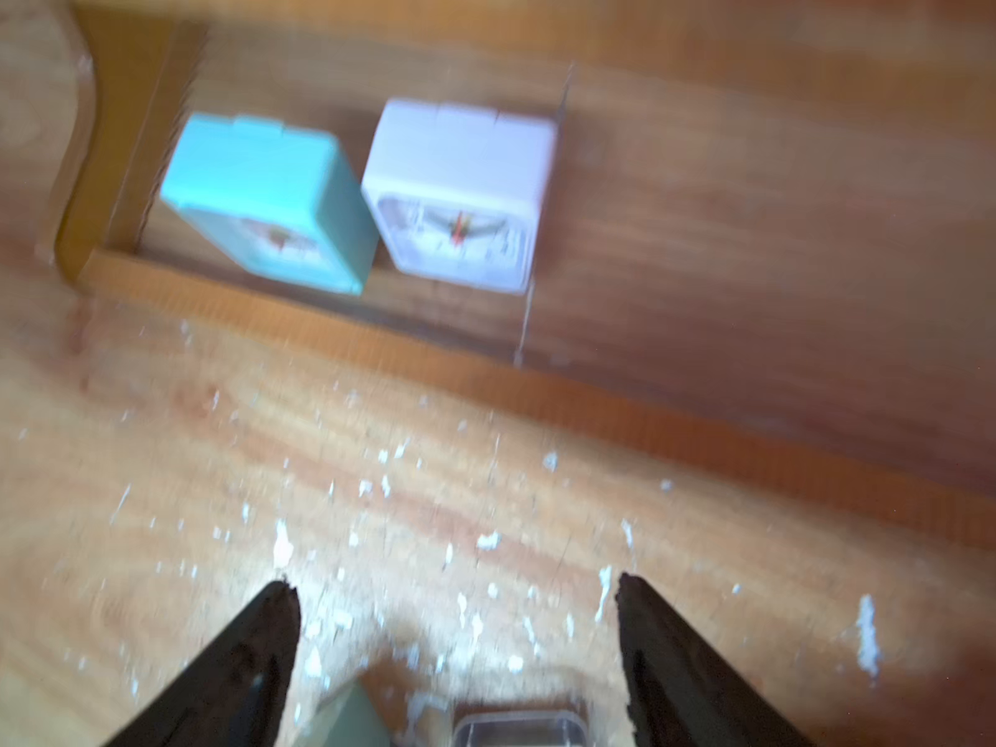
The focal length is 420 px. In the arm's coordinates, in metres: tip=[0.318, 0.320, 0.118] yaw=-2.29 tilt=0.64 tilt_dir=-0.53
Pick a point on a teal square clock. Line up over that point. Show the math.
Teal square clock: at (262, 185)
Going straight down, the gripper lands at: (487, 519)
Gap right in the picture ≈ -0.070 m
Gap up in the picture ≈ 0.113 m
Picture right, in the arm's axes = (cos(yaw), sin(yaw)) = (cos(-2.29), sin(-2.29)) = (-0.659, -0.752)
Picture up, in the arm's axes = (-sin(yaw), cos(yaw)) = (0.752, -0.659)
Move = gap right * picture right + gap up * picture up = -0.070 * (-0.659, -0.752) + 0.113 * (0.752, -0.659) = (0.131, -0.022) m
New position = tip + move = (0.318, 0.320) + (0.131, -0.022) = (0.449, 0.298) m
Distance to move = sqrt(0.131^2 + (-0.022)^2) = 0.133 m
Lined up already (within 0.02 m)? 0.133 >= 0.02, so no
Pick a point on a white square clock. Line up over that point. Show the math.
White square clock: at (457, 172)
Going straight down, the gripper lands at: (487, 519)
Gap right in the picture ≈ -0.003 m
Gap up in the picture ≈ 0.113 m
Picture right, in the arm's axes = (cos(yaw), sin(yaw)) = (cos(-2.29), sin(-2.29)) = (-0.659, -0.752)
Picture up, in the arm's axes = (-sin(yaw), cos(yaw)) = (0.752, -0.659)
Move = gap right * picture right + gap up * picture up = -0.003 * (-0.659, -0.752) + 0.113 * (0.752, -0.659) = (0.087, -0.072) m
New position = tip + move = (0.318, 0.320) + (0.087, -0.072) = (0.405, 0.248) m
Distance to move = sqrt(0.087^2 + (-0.072)^2) = 0.113 m
Lined up already (within 0.02 m)? 0.113 >= 0.02, so no
